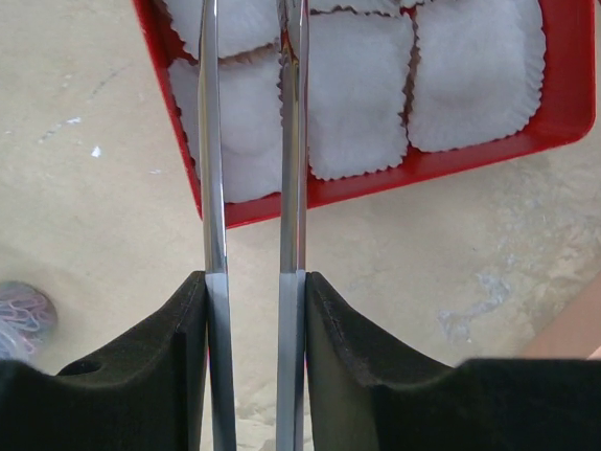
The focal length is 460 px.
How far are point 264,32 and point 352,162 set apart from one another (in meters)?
0.09

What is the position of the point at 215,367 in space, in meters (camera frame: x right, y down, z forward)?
(-0.024, 0.040, 0.127)

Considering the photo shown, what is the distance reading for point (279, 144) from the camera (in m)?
0.27

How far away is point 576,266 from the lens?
32.8cm

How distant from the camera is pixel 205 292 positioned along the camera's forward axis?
0.413ft

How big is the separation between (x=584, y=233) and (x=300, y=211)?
264 mm

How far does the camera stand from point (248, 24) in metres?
0.24

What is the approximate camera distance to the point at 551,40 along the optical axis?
0.24 metres

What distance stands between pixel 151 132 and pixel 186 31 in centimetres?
6.4

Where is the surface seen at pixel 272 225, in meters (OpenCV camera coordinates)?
(-0.019, 0.000, 0.295)

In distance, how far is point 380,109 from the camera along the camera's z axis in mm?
264

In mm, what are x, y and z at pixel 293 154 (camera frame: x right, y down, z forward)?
(-3, -22, 141)

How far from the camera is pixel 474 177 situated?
0.30 metres

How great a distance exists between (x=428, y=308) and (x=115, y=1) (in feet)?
0.91

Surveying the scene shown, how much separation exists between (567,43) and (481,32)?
42mm

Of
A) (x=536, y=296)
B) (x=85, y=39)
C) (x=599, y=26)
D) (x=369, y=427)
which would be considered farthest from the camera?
(x=536, y=296)

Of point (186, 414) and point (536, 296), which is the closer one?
point (186, 414)

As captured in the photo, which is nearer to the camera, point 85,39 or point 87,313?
point 85,39

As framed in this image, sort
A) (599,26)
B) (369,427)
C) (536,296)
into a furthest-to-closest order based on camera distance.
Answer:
1. (536,296)
2. (599,26)
3. (369,427)

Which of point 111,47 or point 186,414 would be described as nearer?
point 186,414

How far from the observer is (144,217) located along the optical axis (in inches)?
11.19

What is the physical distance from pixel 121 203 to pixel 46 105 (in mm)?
72

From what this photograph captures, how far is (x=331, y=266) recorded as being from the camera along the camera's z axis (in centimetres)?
30.9
